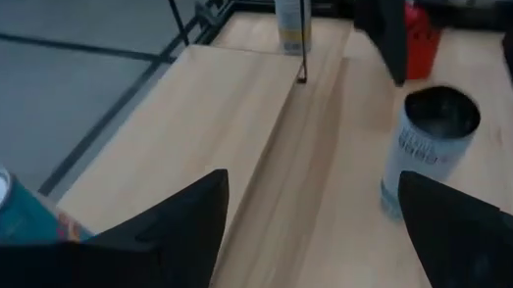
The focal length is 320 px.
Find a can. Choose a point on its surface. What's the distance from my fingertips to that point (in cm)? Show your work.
Where the fingertips would meet: at (322, 189), depth ≈ 11.0 cm
Can: at (440, 116), depth ≈ 23.6 cm
Forward = object depth − fingertip depth = 23.6 − 11.0 = 12.6 cm
Right of the fingertips ≈ 10.0 cm
Down from the fingertips ≈ -3.2 cm
Distance = √(forward² + right² + down²) = √(12.6² + 10.0² + (-3.2)²) = 16.4 cm
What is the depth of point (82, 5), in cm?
271.4
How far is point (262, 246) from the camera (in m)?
0.339
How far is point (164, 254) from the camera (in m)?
0.060
